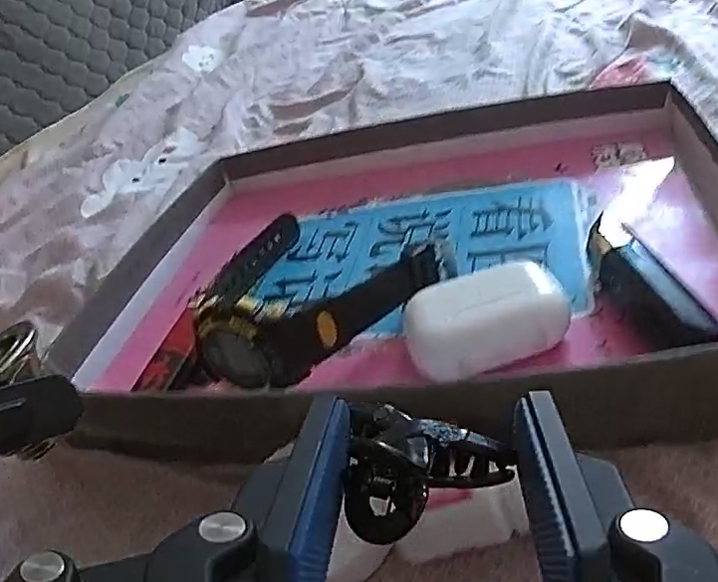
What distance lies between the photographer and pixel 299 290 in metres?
0.298

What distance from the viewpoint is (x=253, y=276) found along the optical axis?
0.310 metres

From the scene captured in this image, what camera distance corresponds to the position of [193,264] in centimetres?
35.4

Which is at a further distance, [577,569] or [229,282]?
[229,282]

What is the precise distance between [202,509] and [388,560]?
0.075 meters

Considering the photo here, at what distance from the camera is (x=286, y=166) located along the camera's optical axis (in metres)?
0.402

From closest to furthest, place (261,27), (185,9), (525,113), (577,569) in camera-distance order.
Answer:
1. (577,569)
2. (525,113)
3. (261,27)
4. (185,9)

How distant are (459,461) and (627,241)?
0.137 m

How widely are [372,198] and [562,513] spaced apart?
0.954 feet

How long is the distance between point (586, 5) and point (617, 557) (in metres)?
0.654

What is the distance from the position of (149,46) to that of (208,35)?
313 mm

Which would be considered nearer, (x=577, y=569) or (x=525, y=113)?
(x=577, y=569)

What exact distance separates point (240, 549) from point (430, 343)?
14.2 centimetres

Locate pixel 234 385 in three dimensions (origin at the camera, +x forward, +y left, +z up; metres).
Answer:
(0.236, 0.049, -0.037)

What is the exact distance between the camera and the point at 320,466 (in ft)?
0.313

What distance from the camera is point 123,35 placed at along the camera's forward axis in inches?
42.27

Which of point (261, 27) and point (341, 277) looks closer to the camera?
point (341, 277)

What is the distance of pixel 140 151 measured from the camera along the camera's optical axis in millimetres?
575

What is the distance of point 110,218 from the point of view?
460 millimetres

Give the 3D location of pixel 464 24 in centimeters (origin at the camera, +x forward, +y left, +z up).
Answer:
(60.4, -10.8, 28.5)

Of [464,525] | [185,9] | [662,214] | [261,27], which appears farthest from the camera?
[185,9]

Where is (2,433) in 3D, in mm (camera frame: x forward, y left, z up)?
(151, 103, -41)

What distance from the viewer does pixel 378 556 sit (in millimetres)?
172
